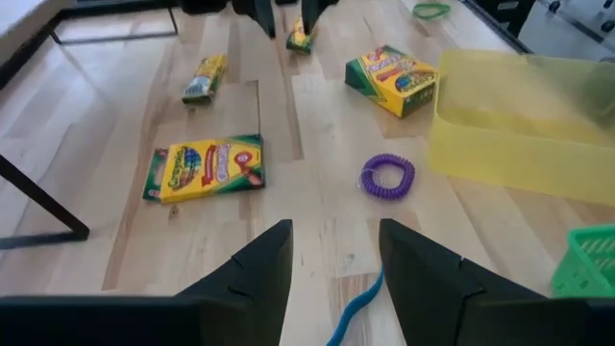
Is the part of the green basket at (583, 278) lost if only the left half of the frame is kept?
Yes
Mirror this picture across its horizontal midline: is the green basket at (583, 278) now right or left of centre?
Right
